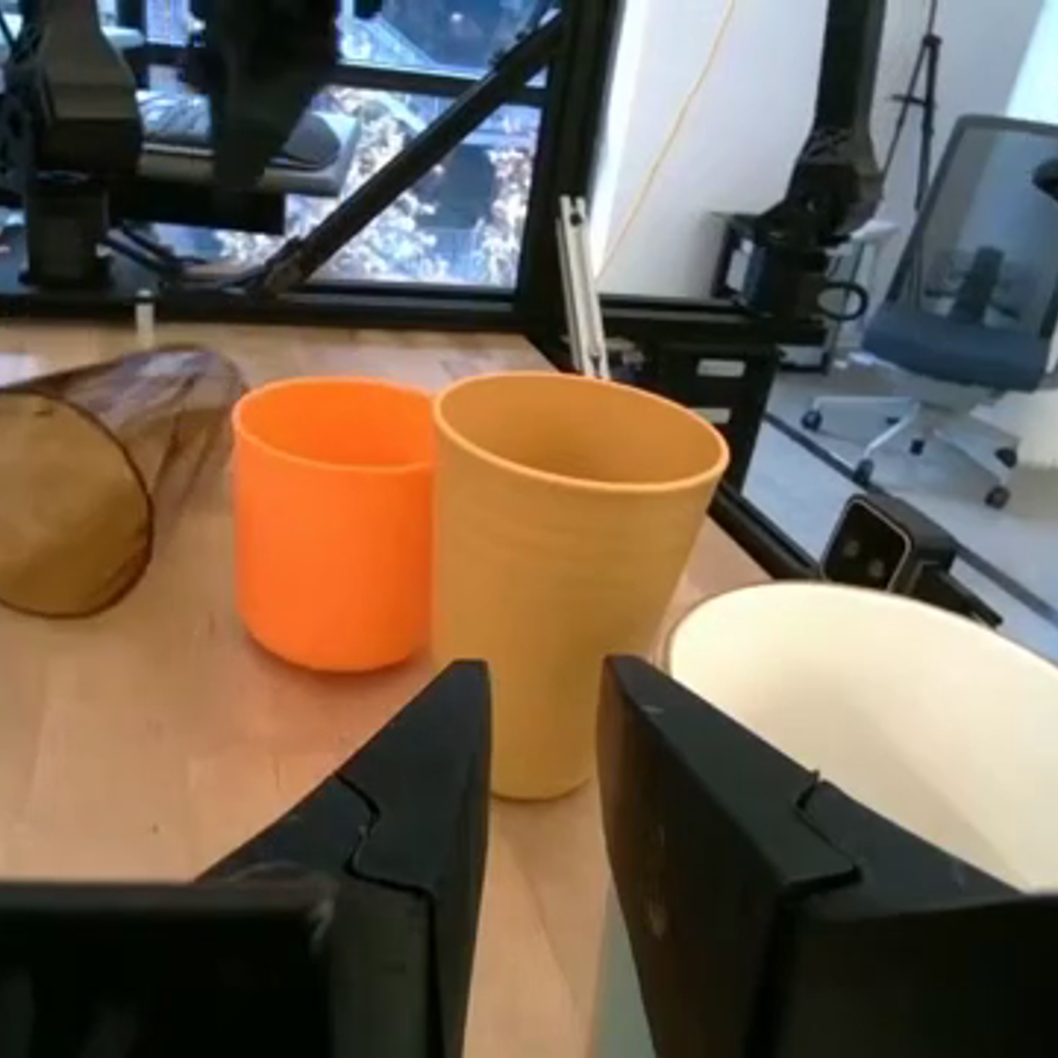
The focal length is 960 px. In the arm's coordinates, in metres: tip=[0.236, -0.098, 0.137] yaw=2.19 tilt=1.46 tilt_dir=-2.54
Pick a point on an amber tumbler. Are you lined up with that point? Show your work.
Amber tumbler: at (72, 456)
Going straight down, the gripper lands: below the picture
Offset right in the picture ≈ -0.147 m
Offset up in the picture ≈ 0.242 m
Picture right, in the arm's axes = (cos(yaw), sin(yaw)) = (cos(2.19), sin(2.19)) = (-0.580, 0.814)
Picture up, in the arm's axes = (-sin(yaw), cos(yaw)) = (-0.814, -0.580)
Move = offset right * picture right + offset up * picture up = -0.147 * (-0.580, 0.814) + 0.242 * (-0.814, -0.580) = (-0.112, -0.260) m
Goal = tip + move = (0.236, -0.098) + (-0.112, -0.260) = (0.124, -0.358) m
Length of the move = sqrt((-0.112)^2 + (-0.260)^2) = 0.283 m
Lined up (within 0.02 m)? 0.283 >= 0.02, so no
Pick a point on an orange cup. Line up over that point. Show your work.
Orange cup: at (330, 430)
Going straight down, the gripper lands: below the picture
Offset right in the picture ≈ -0.054 m
Offset up in the picture ≈ 0.266 m
Picture right, in the arm's axes = (cos(yaw), sin(yaw)) = (cos(2.19), sin(2.19)) = (-0.580, 0.814)
Picture up, in the arm's axes = (-sin(yaw), cos(yaw)) = (-0.814, -0.580)
Move = offset right * picture right + offset up * picture up = -0.054 * (-0.580, 0.814) + 0.266 * (-0.814, -0.580) = (-0.185, -0.198) m
Goal = tip + move = (0.236, -0.098) + (-0.185, -0.198) = (0.051, -0.296) m
Length of the move = sqrt((-0.185)^2 + (-0.198)^2) = 0.271 m
Already lined up (within 0.02 m)? 0.271 >= 0.02, so no
